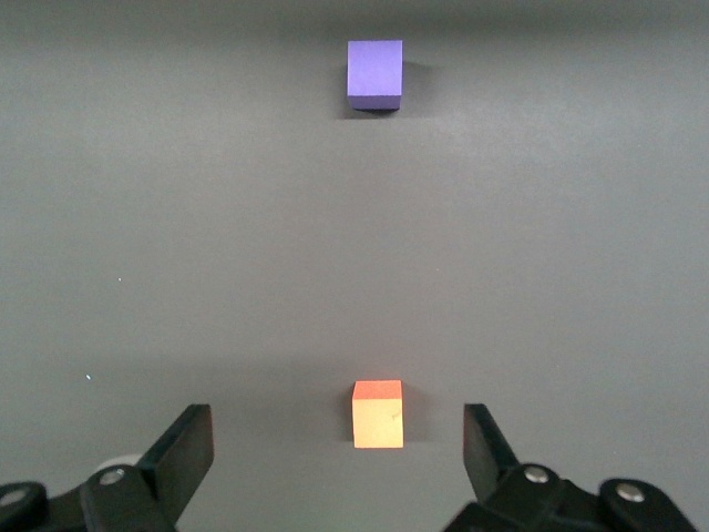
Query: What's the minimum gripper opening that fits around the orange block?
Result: 0.060m.
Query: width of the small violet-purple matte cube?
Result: 0.060m.
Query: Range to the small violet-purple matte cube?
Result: 0.480m.
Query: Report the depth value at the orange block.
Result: 0.523m.
